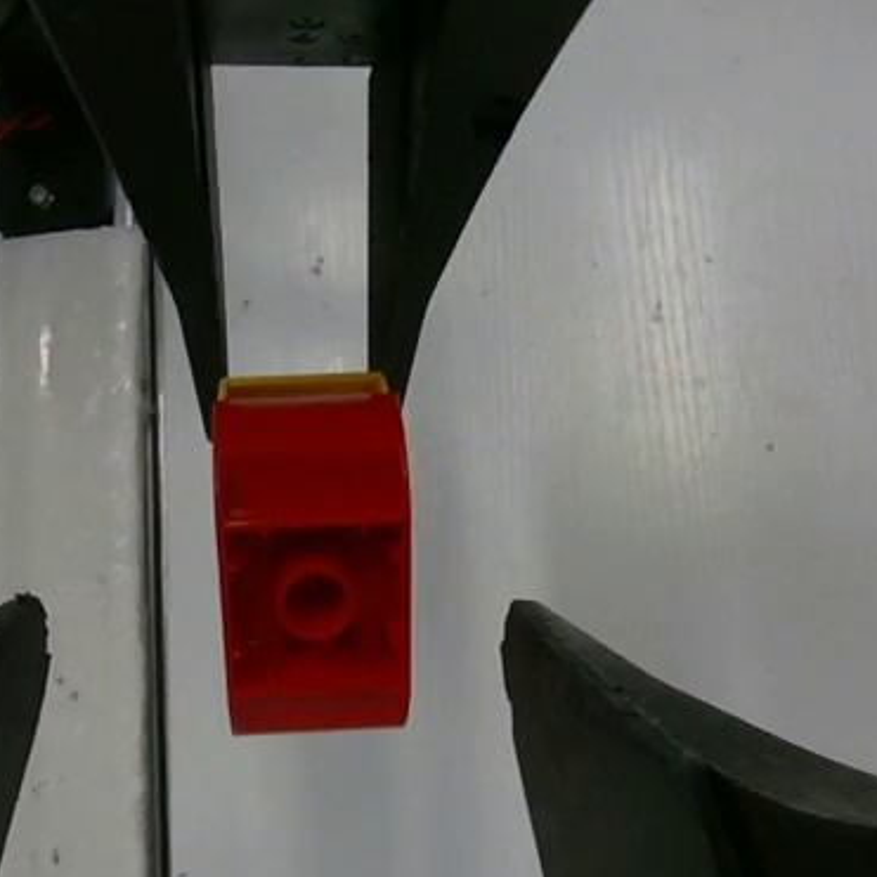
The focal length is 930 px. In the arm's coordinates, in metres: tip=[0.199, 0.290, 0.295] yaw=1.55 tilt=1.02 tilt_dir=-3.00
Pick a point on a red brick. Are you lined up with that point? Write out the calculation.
Red brick: at (313, 568)
Spot straight below the gripper: (283, 618)
Offset right in the image ≈ 0.006 m
Offset up in the image ≈ 0.008 m
Image right, in the arm's axes = (cos(yaw), sin(yaw)) = (cos(1.55), sin(1.55)) = (0.021, 1.000)
Image up, in the arm's axes = (-sin(yaw), cos(yaw)) = (-1.000, 0.021)
Move = offset right × image right + offset up × image up = 0.006 × (0.021, 1.000) + 0.008 × (-1.000, 0.021) = (-0.008, 0.006) m
New position = tip + move = (0.199, 0.290) + (-0.008, 0.006) = (0.191, 0.296) m
Distance to move = √((-0.008)² + 0.006²) = 0.010 m
Lined up (within 0.02 m)? 0.010 < 0.02, so yes
